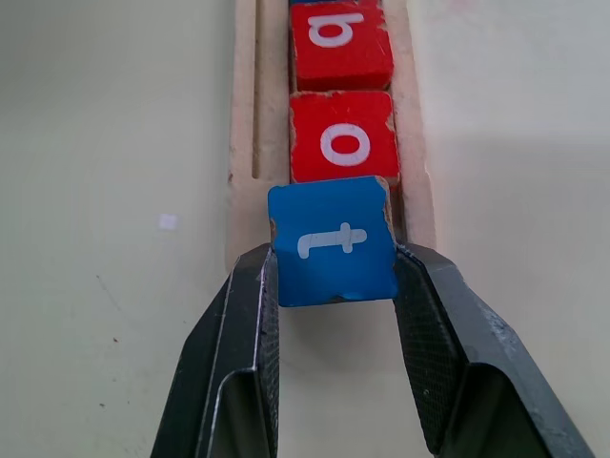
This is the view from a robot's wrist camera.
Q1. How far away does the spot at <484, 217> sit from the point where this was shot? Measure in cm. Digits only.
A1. 11.5

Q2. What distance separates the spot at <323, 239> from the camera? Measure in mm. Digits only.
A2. 94

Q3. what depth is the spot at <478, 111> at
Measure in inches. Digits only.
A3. 5.0

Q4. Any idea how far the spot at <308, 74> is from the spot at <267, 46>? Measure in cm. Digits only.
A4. 2.4

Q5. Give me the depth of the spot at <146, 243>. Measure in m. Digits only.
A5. 0.115

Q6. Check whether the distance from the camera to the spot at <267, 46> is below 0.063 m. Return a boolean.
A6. false

